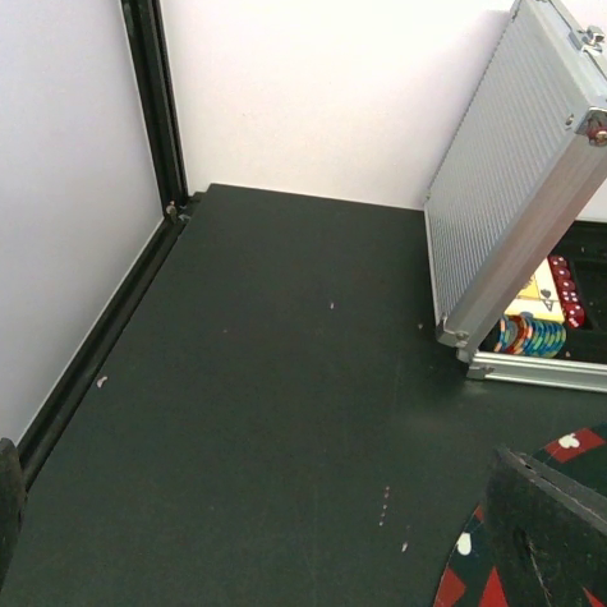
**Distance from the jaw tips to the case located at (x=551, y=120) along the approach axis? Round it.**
25 centimetres.

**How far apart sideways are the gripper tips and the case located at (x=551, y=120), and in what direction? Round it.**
18 centimetres right.

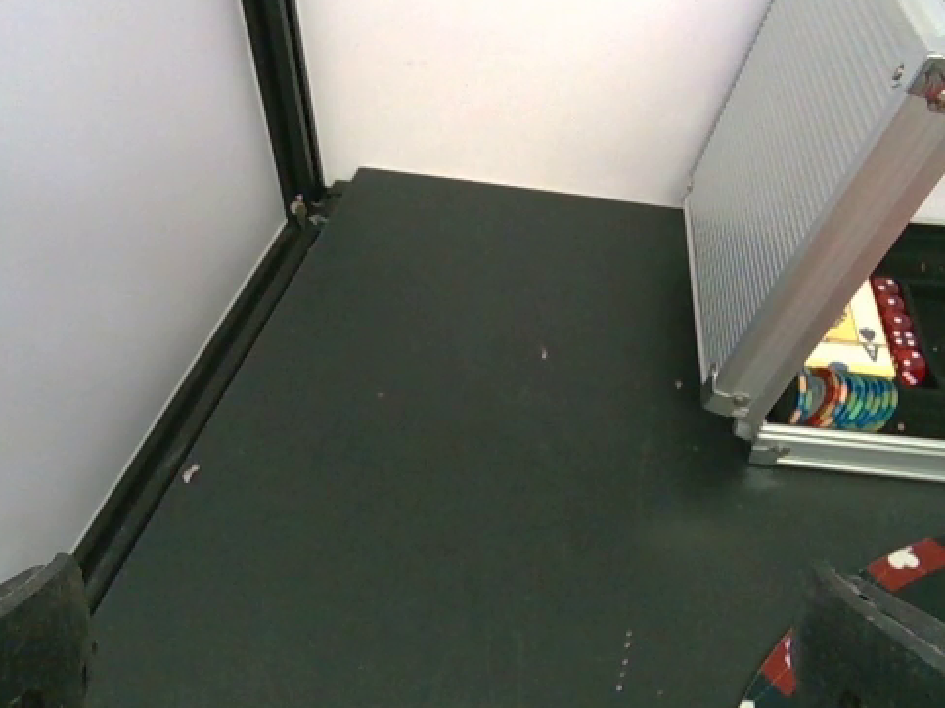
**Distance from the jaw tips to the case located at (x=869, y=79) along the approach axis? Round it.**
25 centimetres.

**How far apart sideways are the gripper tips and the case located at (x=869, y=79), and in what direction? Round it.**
17 centimetres right.

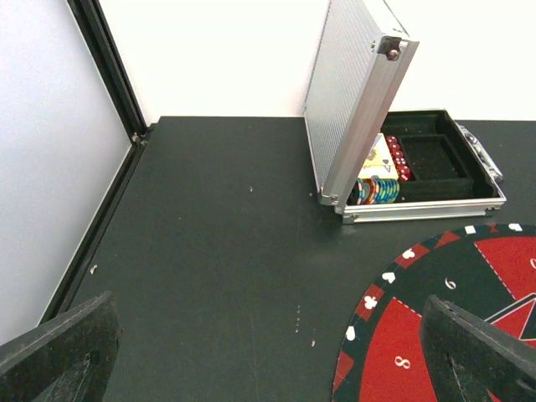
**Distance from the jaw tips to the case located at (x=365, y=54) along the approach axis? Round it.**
24 centimetres.

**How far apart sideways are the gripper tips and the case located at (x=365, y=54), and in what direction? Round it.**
8 centimetres right.

